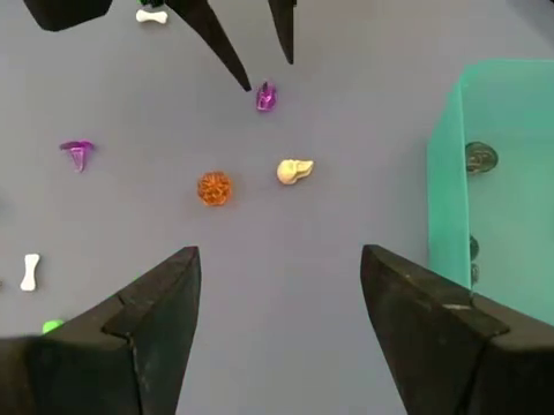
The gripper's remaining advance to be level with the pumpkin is 14.6 centimetres.
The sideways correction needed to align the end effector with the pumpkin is 3.2 centimetres to the left.
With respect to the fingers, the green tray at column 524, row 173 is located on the right.
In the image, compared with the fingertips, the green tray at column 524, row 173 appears higher.
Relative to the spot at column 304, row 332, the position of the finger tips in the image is higher.
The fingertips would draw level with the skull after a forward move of 14.3 centimetres.
